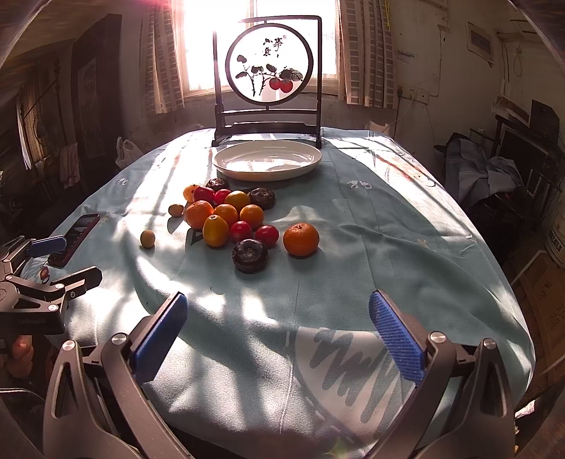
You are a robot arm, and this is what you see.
(1) How wide is the lone orange where the fingers would close on it? Tell me briefly.
Solution: Somewhere near 0.046 meters.
